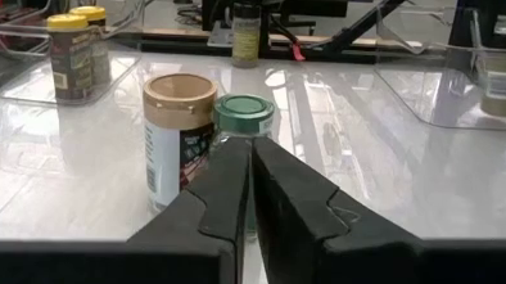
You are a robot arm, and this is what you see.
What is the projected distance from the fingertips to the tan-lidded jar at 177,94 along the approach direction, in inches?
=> 8
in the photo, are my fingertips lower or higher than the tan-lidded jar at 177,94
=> lower
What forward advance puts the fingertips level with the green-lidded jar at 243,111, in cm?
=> 17
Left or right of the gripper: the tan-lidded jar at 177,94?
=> left
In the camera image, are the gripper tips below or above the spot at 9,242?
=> above
